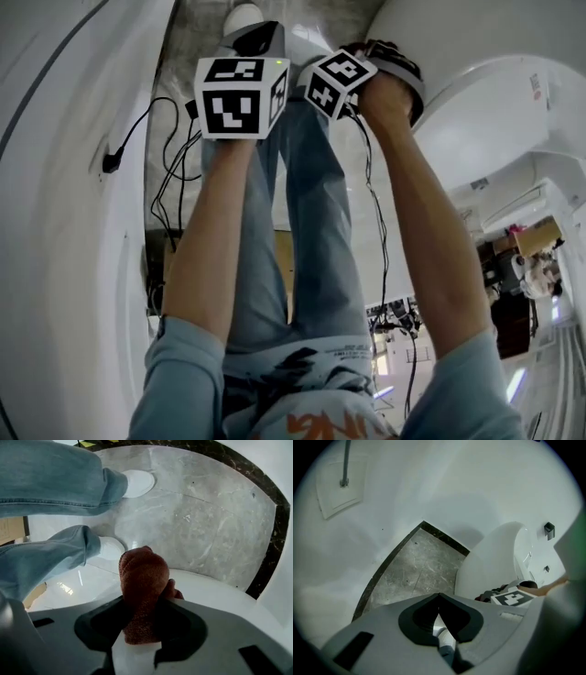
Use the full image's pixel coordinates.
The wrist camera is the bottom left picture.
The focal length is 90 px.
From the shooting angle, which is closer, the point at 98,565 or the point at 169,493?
the point at 169,493

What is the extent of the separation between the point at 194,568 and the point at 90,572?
552 millimetres

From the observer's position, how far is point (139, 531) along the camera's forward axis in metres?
0.336

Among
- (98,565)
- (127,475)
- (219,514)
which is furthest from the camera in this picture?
(98,565)

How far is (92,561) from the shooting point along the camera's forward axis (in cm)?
43.3

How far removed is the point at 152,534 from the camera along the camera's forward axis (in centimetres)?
33.4

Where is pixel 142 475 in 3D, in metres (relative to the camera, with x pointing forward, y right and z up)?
(0.222, -0.011, 0.269)

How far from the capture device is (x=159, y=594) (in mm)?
93

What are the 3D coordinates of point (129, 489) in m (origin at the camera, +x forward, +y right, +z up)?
(0.242, -0.055, 0.226)

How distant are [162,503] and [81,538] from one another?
31.7 centimetres

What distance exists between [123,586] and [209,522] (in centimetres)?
36.1

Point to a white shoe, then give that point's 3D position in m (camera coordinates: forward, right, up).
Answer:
(139,482), at (0.231, -0.023, 0.245)

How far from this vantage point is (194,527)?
0.974 feet

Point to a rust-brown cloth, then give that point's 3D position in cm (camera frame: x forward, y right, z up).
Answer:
(142,586), at (8.9, -0.4, -3.0)

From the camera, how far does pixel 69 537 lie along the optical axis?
0.798 feet

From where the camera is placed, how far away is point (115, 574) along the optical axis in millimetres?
430

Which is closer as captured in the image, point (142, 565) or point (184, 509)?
point (142, 565)

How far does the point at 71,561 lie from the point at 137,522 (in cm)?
26.9

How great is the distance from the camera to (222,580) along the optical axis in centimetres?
35.5
